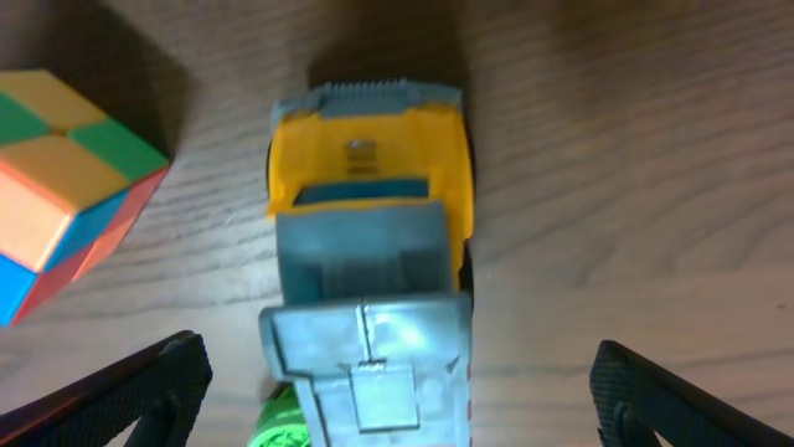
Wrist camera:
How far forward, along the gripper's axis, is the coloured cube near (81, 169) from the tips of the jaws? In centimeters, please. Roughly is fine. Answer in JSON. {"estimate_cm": 4}
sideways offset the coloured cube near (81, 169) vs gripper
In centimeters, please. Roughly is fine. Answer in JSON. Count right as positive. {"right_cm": -9}
